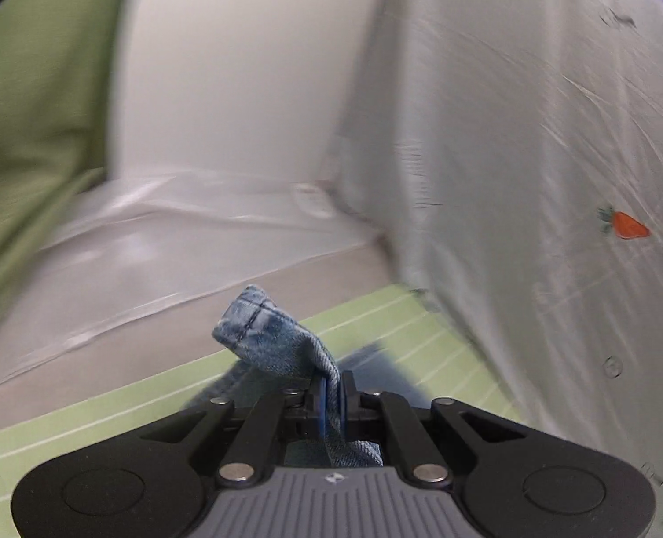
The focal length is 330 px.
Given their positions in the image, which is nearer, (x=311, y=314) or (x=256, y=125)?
(x=311, y=314)

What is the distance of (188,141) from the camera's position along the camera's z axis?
0.41 meters

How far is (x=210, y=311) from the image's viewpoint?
1.121 feet

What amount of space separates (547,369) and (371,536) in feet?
1.49

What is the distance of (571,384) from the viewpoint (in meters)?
0.34

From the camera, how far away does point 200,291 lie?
35.6 cm

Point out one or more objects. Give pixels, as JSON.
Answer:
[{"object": "jeans", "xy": [281, 336]}]

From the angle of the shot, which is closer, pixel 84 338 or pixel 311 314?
pixel 84 338

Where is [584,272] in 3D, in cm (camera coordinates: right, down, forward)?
(31.4, -0.4, 31.9)

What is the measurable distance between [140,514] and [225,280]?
35.4 cm

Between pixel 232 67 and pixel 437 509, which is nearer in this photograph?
pixel 437 509

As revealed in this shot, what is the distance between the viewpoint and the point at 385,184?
537 millimetres

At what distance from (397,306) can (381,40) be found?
0.45m

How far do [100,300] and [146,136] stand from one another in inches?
8.67

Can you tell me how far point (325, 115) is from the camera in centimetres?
52.0

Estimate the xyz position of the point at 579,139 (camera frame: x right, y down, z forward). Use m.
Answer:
(0.294, -0.165, 0.287)

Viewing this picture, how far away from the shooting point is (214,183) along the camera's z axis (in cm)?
45.4

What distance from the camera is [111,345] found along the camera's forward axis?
26.7cm
